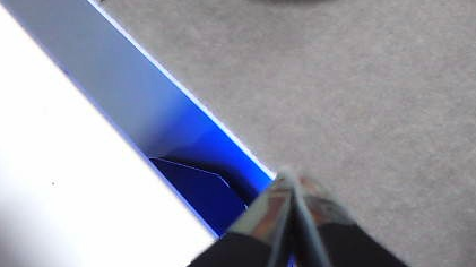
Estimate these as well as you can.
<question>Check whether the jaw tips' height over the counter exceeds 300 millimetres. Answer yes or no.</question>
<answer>No.</answer>
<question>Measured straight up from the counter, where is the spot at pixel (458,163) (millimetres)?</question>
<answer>Roughly 0 millimetres.</answer>
